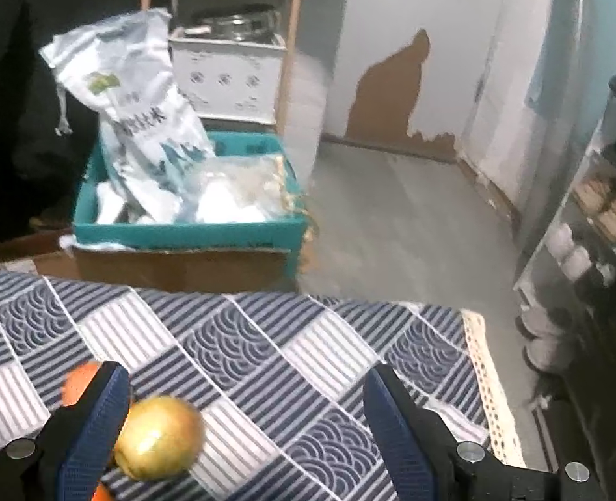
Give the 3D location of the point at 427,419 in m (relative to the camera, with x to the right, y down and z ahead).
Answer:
(0.029, 0.039, 0.086)

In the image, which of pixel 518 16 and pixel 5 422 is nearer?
pixel 5 422

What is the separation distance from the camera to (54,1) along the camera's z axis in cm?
44.2

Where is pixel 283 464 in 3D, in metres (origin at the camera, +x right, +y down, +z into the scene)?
(-0.016, 0.183, 0.311)

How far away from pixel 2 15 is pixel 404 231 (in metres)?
1.222

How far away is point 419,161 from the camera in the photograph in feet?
5.770

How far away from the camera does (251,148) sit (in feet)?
2.493

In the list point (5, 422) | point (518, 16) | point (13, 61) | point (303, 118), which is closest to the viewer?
point (5, 422)

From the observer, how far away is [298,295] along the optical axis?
0.429 metres

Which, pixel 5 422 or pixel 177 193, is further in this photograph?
pixel 177 193

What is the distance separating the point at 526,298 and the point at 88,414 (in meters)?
1.305

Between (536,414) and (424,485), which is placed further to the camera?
(536,414)

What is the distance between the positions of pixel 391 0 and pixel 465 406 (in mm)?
1488

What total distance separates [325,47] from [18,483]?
1126 mm

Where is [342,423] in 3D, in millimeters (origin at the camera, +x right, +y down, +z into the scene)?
(36, 160, 351)

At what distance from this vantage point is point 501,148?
1588mm

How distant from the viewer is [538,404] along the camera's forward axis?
80.9cm

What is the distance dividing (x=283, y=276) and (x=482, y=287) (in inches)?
30.77

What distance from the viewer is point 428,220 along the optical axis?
139.1cm

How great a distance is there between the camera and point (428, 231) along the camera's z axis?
52.30 inches

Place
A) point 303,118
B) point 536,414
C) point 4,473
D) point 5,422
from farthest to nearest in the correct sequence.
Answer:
point 303,118 > point 536,414 > point 5,422 > point 4,473

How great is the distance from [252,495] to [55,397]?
0.648ft

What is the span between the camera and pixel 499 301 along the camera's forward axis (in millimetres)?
1132
